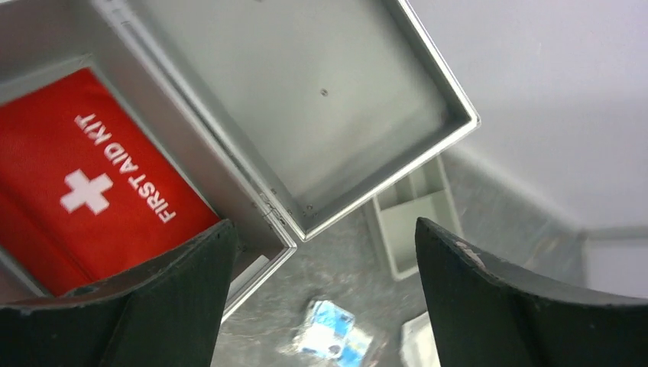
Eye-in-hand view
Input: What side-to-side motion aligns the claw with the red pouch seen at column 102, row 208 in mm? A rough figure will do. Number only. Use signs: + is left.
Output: +188
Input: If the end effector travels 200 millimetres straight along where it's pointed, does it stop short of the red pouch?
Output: Nope.
